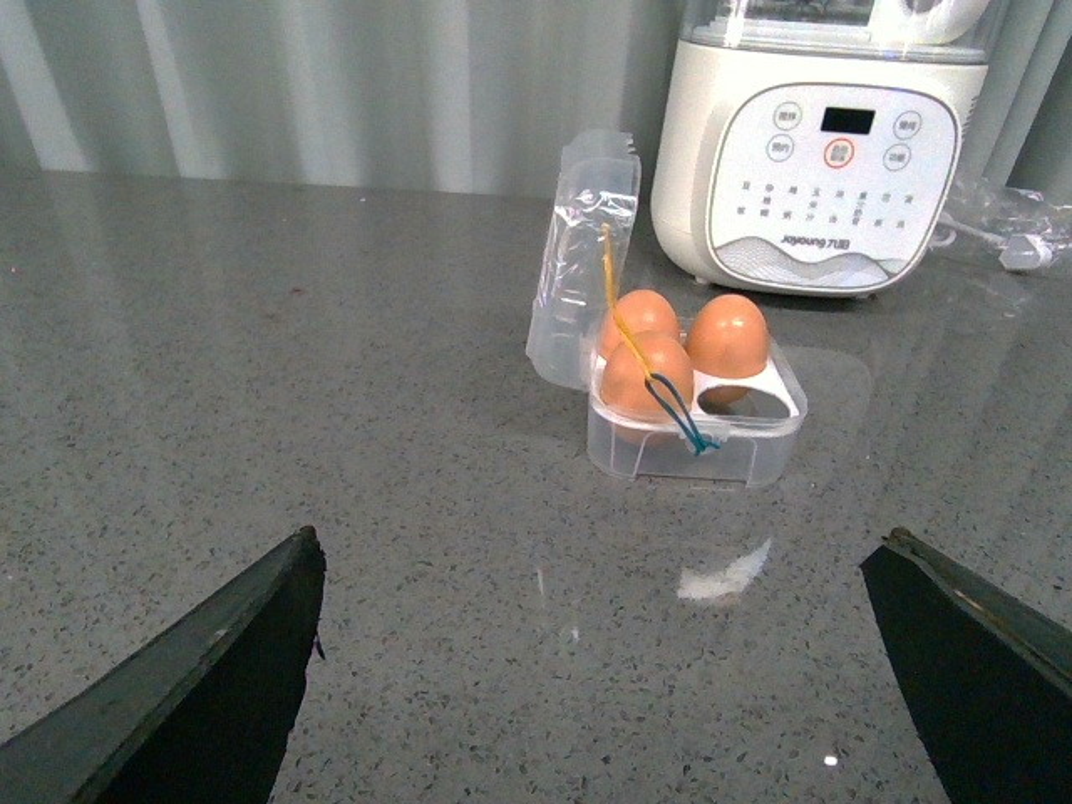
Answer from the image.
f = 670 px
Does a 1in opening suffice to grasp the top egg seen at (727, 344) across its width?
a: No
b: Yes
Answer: a: No
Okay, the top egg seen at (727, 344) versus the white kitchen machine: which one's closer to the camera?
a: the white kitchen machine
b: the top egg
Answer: b: the top egg
